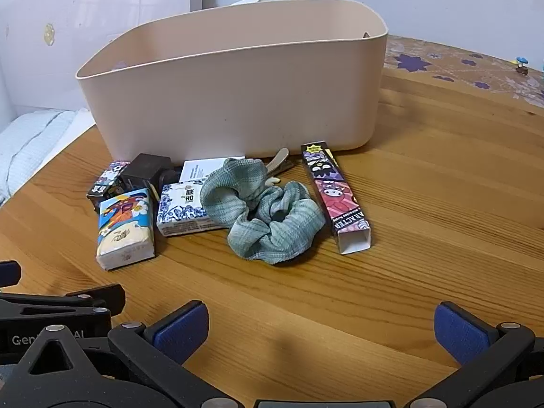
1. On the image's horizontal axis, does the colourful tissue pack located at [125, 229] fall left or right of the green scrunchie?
left
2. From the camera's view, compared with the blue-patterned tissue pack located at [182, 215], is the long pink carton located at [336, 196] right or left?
right
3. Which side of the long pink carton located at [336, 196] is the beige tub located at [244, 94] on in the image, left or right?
left
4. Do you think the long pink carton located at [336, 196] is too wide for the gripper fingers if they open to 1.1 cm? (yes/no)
yes
